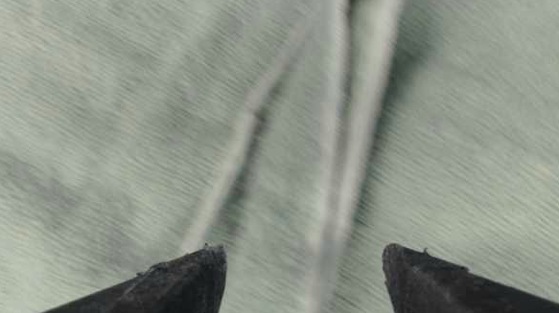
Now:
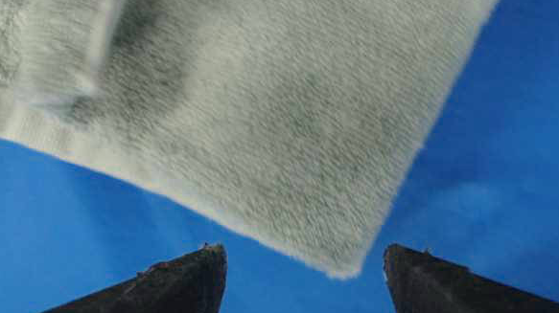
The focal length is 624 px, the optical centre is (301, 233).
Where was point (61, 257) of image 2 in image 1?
out of view
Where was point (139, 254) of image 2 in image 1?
out of view
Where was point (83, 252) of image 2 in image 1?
out of view
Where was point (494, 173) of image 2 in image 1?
out of view
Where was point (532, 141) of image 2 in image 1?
out of view
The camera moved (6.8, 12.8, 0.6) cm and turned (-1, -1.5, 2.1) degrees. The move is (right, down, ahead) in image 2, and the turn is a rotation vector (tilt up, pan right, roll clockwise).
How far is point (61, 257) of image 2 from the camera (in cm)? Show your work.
Match in image 1: out of view, so can't triangulate
Depth by eye: about 26.4 cm
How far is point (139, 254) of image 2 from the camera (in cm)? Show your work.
Match in image 1: out of view, so can't triangulate
Depth by eye: about 26.4 cm
